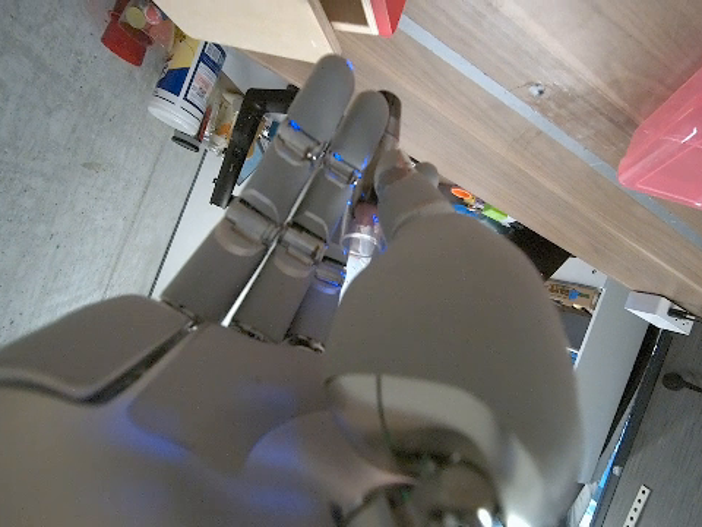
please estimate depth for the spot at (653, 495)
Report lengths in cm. 157.6 cm
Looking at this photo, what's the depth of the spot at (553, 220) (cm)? 59.2 cm
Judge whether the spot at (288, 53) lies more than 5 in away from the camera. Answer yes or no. yes
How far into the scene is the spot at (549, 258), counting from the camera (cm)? 84.1 cm
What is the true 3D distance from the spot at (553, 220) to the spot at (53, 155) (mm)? 1065 mm
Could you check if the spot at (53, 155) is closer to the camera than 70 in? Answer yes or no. yes
